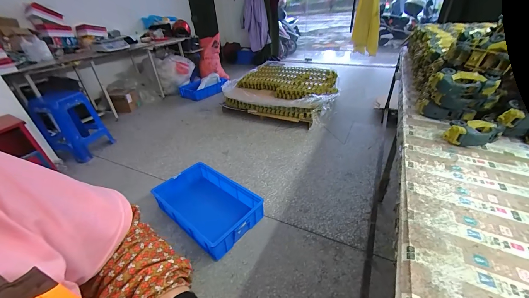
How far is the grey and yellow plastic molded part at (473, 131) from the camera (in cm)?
68.2
